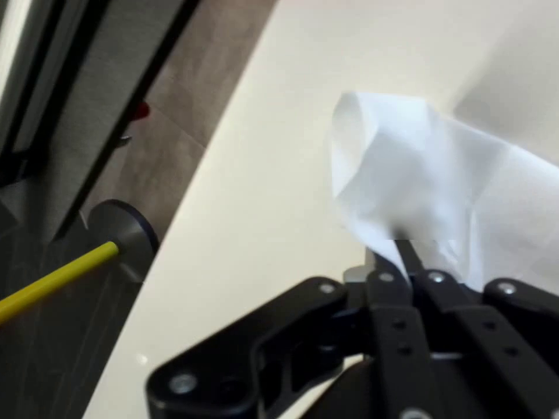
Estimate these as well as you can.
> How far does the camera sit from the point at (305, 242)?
21.6cm
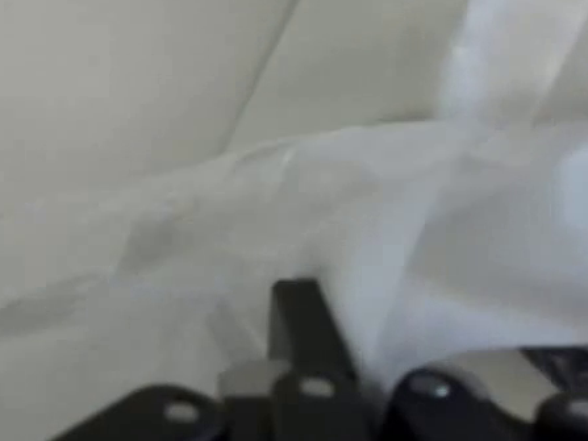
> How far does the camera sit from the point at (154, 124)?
28.7cm
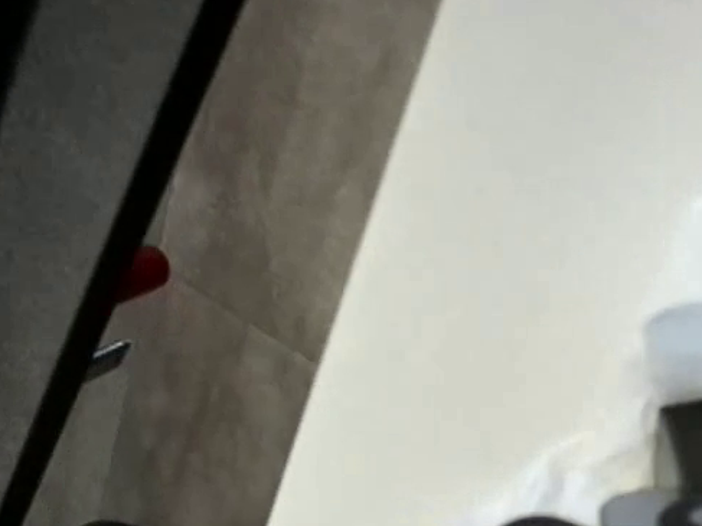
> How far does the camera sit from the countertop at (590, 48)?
15.9cm
